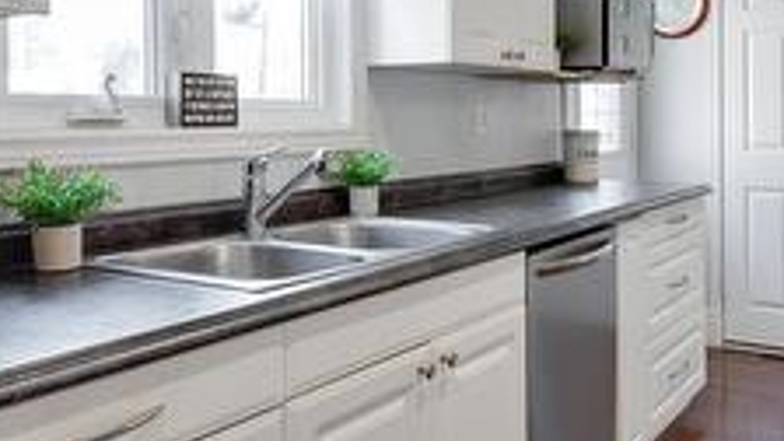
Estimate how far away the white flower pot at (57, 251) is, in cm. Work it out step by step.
Edge pixels: (31, 247), (85, 247)
True span ~ 9.9 cm
Apparent span = 85 - 31 = 54 px
Focal length ~ 870 px
Depth = focal length * true span / apparent span = 870 * 9.9 / 54 = 159.5 cm
